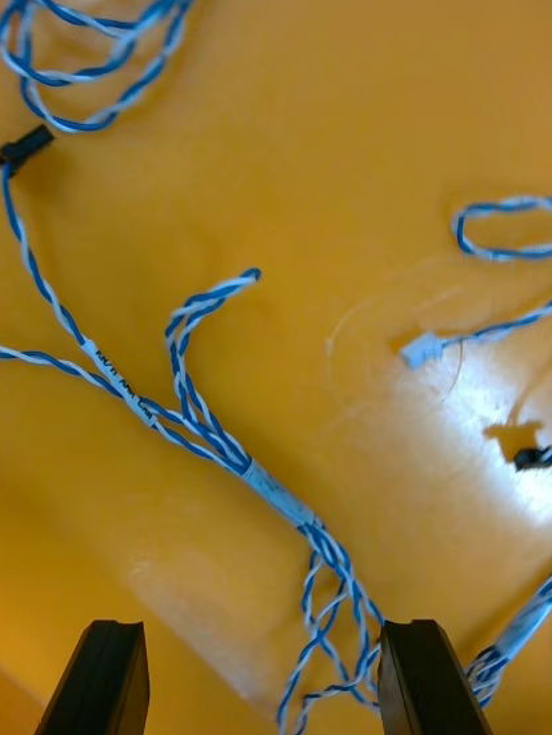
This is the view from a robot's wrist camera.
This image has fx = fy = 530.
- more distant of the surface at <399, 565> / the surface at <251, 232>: The surface at <399, 565>.
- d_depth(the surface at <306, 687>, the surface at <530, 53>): 42 mm.
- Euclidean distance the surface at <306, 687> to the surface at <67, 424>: 102 mm.
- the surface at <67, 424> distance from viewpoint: 120 mm.
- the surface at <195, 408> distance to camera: 122 mm.
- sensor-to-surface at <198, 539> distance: 132 mm.
